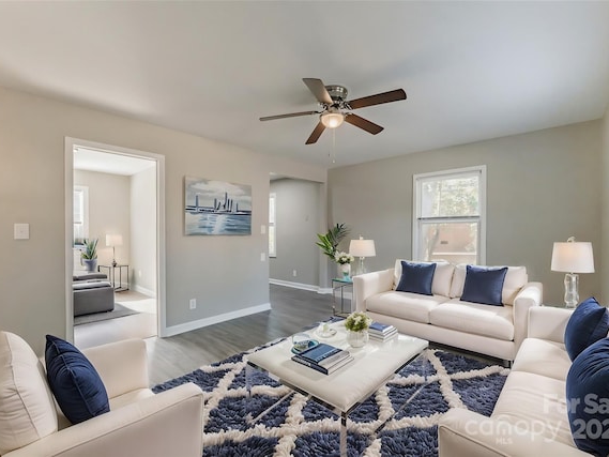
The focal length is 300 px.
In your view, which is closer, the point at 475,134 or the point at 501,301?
the point at 501,301

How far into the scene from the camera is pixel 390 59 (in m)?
2.14

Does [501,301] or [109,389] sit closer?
[109,389]

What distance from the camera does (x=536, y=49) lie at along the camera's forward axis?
6.60 feet

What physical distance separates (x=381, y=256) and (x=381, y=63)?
11.4 feet

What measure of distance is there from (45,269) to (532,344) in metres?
4.16

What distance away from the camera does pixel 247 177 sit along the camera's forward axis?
4.51 m

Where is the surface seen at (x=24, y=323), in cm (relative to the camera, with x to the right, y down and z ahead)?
(-252, 86, 274)

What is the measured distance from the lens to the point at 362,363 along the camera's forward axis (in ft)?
6.24

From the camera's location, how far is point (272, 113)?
317cm

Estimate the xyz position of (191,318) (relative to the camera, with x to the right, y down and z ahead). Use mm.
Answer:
(-1462, 1164, 3895)

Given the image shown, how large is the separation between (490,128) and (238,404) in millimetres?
3984

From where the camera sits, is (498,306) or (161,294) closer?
(498,306)

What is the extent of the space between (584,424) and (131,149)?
4.06 metres

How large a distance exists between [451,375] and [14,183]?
4.15 metres

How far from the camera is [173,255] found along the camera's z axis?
12.3ft

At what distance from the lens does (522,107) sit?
2.97m

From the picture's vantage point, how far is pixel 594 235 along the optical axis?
3322 mm

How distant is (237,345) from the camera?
3309mm

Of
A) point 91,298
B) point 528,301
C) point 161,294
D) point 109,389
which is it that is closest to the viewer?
point 109,389

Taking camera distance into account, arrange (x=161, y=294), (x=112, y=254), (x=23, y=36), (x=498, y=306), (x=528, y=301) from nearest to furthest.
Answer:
(x=23, y=36), (x=528, y=301), (x=498, y=306), (x=161, y=294), (x=112, y=254)

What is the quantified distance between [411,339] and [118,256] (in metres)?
6.66

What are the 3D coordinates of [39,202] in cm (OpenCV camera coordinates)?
(-244, -24, 281)
